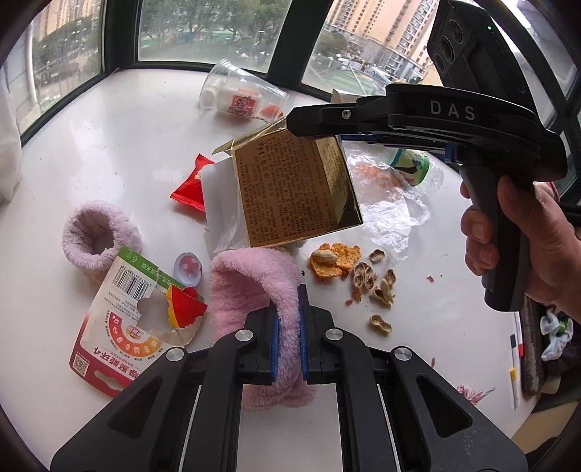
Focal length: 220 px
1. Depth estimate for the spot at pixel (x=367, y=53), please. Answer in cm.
36.0 centimetres or so.
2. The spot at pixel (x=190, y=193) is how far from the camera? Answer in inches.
8.2 inches, roughly.
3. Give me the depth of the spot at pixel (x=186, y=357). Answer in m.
Somewhere near 0.065 metres.
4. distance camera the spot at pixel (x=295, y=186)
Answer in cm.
The depth is 13.2 centimetres.
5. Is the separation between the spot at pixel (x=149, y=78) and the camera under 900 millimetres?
Yes
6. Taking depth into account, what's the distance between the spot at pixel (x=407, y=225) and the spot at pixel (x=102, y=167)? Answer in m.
They're about 0.411 metres apart.
